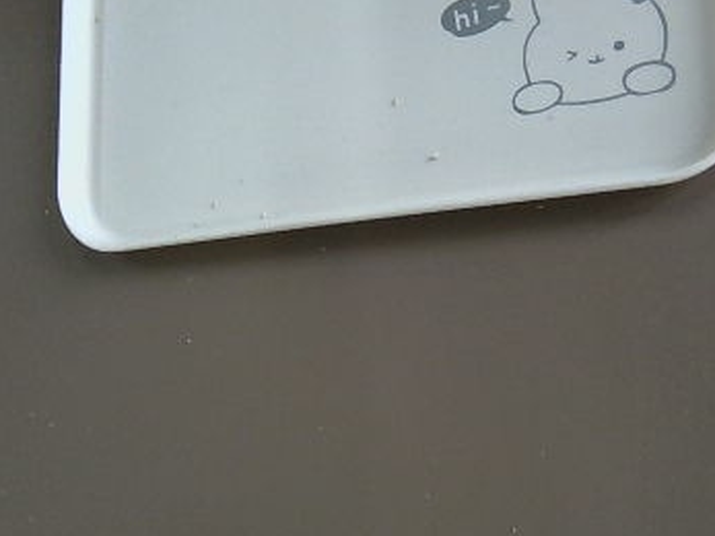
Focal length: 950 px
<question>Quick one: the spot at pixel <268, 34> nearer the lens than the spot at pixel <627, 425>? (Y/N)</question>
<answer>N</answer>
<question>How far is the spot at pixel <637, 491> from me, looking through this camera? Round it. Tell me briefly.</question>
<answer>About 13 inches from the camera.</answer>
<question>Range to the spot at pixel <363, 145>? Round it. Tell me briefly.</question>
<answer>Around 15 inches.</answer>
